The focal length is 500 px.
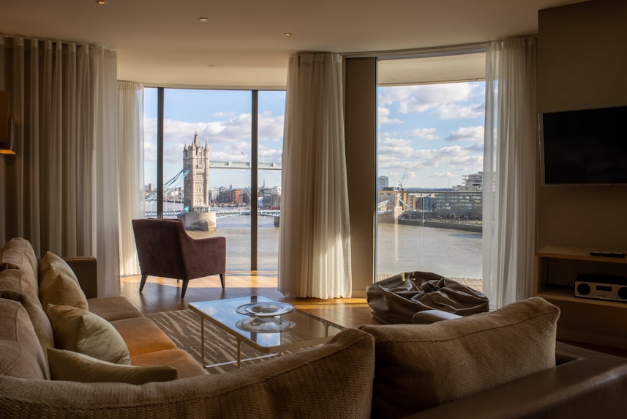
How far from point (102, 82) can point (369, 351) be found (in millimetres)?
4851

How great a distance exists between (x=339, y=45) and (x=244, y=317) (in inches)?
120

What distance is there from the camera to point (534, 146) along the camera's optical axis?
459cm

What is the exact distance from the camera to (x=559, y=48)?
3972 mm

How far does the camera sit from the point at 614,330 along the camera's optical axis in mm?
3837

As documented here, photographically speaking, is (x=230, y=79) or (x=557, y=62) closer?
(x=557, y=62)

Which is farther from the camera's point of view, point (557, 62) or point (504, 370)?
point (557, 62)

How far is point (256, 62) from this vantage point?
5.56m

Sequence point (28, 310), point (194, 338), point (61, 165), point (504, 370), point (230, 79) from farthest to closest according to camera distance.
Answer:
1. point (230, 79)
2. point (61, 165)
3. point (194, 338)
4. point (28, 310)
5. point (504, 370)

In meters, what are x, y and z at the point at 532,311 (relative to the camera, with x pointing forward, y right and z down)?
(1.34, 0.58, 0.27)

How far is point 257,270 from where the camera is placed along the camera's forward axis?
275 inches

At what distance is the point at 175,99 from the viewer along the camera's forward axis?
6.92 m

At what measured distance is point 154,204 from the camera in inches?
276

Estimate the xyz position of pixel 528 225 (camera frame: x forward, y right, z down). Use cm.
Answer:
(461, 195, 14)

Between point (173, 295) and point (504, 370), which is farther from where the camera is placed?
point (173, 295)

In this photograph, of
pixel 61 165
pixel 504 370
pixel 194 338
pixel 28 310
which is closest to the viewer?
pixel 504 370

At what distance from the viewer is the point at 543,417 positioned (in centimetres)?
111

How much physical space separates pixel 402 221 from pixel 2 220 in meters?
3.93

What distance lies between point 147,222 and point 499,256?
12.1ft

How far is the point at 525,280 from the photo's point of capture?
4620 mm

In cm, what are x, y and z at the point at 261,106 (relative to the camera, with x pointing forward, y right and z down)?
(700, -73, -144)

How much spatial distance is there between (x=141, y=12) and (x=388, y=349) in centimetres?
376

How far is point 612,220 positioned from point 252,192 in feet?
14.8
